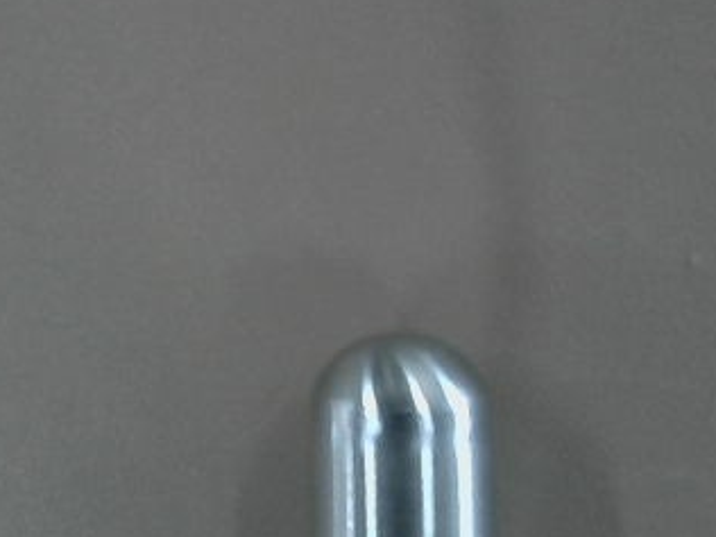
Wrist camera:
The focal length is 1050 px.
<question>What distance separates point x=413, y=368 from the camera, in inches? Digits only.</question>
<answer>6.1</answer>
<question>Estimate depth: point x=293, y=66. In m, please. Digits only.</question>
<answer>0.155</answer>
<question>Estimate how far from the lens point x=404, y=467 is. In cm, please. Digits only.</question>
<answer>14.9</answer>
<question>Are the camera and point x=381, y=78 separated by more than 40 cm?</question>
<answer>nope</answer>
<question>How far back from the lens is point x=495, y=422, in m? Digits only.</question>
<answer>0.160</answer>
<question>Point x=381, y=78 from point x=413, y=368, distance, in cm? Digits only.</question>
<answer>4.3</answer>
